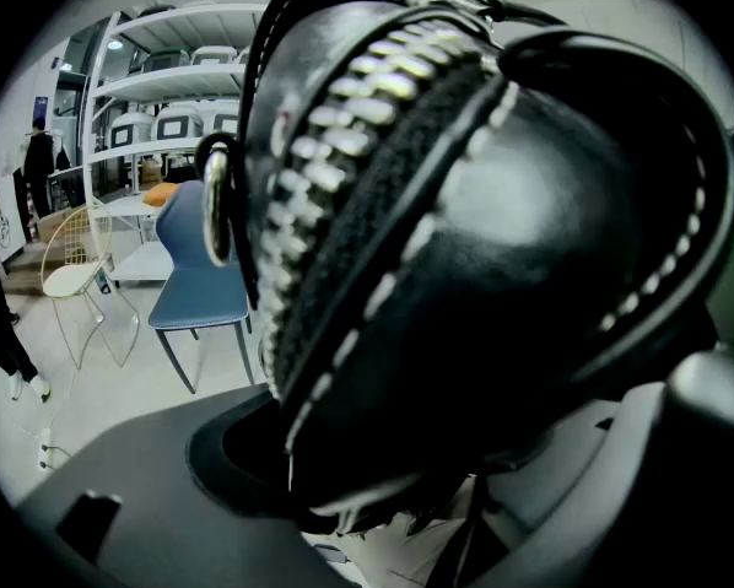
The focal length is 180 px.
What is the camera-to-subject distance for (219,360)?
0.81 meters

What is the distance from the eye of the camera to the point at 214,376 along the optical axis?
2.490ft

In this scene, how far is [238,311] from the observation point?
67.0cm

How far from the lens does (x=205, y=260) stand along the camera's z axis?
0.74 m

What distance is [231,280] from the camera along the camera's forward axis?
766mm
